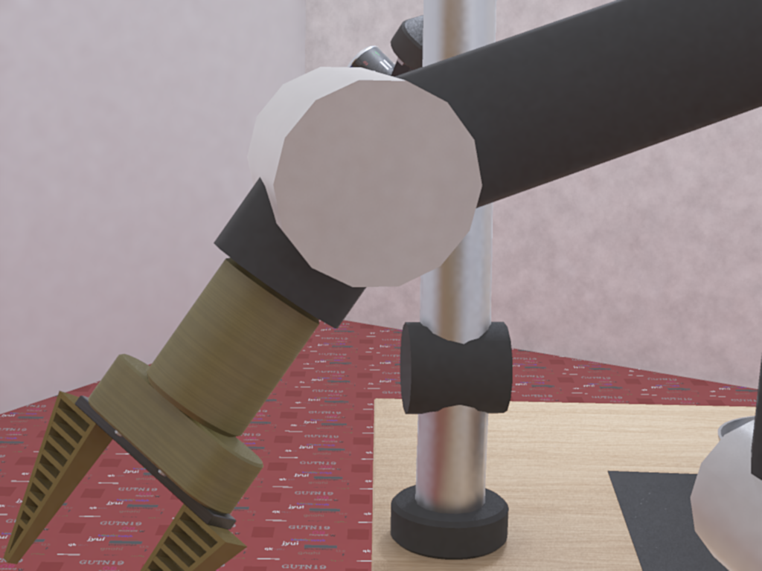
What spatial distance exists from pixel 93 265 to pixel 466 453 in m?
2.696

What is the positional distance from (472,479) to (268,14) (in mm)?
3284

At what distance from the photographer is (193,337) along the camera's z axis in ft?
2.084

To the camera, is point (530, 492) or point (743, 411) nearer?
point (530, 492)

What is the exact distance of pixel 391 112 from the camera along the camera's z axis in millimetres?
601

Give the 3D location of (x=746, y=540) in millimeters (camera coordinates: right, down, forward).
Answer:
(197, 138, 715)

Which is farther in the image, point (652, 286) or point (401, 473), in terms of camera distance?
point (652, 286)

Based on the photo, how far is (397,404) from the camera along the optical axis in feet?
5.181

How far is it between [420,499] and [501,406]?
0.113 m

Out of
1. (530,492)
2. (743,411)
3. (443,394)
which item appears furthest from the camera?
(743,411)

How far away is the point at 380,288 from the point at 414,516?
330.8 cm

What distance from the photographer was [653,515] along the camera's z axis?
125.3 centimetres

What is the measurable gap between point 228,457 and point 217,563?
2.05 inches

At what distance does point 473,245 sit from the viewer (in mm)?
1124

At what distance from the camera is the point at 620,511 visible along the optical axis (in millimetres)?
1264

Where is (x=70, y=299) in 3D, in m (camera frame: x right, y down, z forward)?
(-0.848, 0.040, 3.630)

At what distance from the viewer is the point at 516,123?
628 millimetres

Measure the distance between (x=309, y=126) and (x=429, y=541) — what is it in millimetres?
625

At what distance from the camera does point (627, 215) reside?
3.961 metres

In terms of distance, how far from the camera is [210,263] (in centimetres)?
415.1

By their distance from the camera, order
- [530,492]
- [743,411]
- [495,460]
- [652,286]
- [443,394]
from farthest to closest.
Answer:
1. [652,286]
2. [743,411]
3. [495,460]
4. [530,492]
5. [443,394]

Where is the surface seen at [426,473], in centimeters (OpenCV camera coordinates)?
(4.0, 16.4, 115.9)

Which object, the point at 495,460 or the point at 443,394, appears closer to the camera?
the point at 443,394
